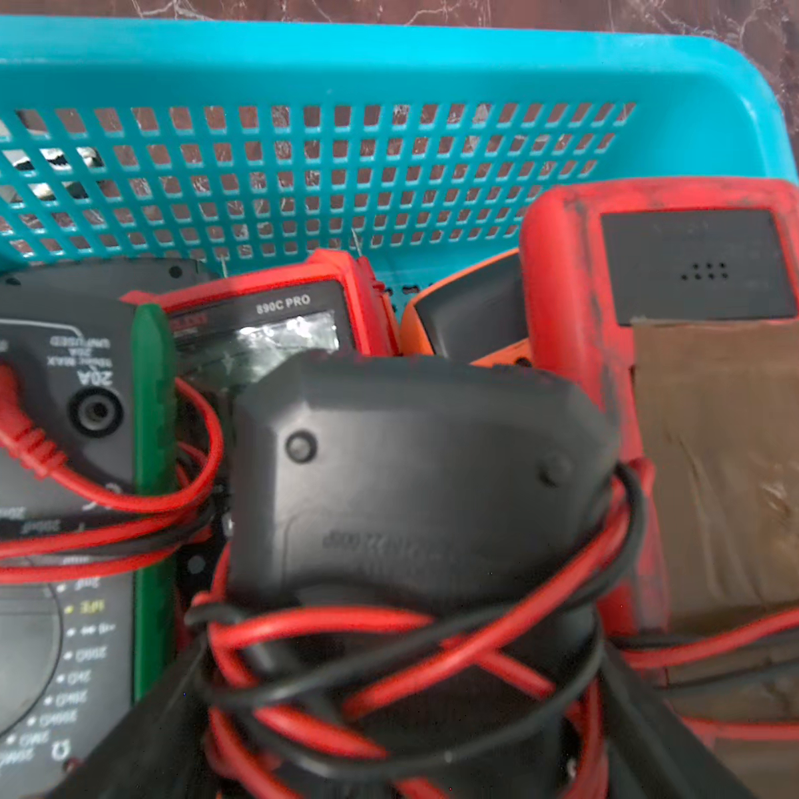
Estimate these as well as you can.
- How far is the basket among red meters at (721, 414) laterally from where the fingertips are (mm)?
= right 87
- How far does the arm still need to advance before the fingertips are even with the basket among red meters at (721, 414) (mm)? Number only.
= 45
- Compute the up-down displacement of the basket among red meters at (721, 414) from the gripper's pointing axis in the end effector's frame. [mm]
= up 29
